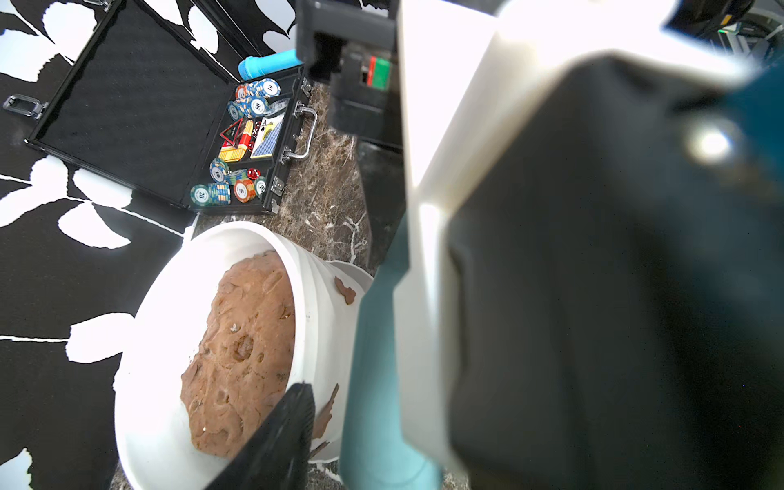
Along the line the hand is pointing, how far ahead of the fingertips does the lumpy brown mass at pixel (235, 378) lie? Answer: about 11 centimetres
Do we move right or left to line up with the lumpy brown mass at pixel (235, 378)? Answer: left
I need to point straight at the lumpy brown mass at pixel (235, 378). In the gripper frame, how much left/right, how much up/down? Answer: left: 14 centimetres / down: 14 centimetres
